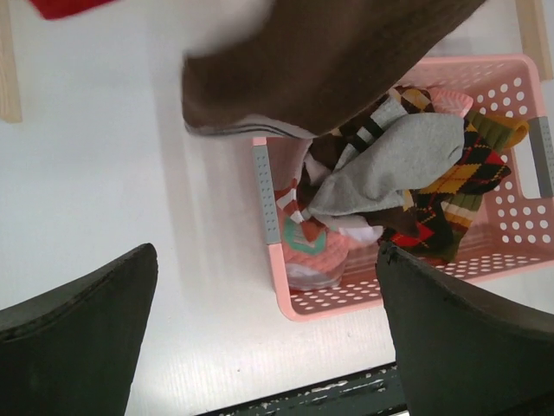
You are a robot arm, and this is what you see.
Prompt: Fingertips: closer than 50 cm to the pink basket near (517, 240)? Return a boolean.
Response: true

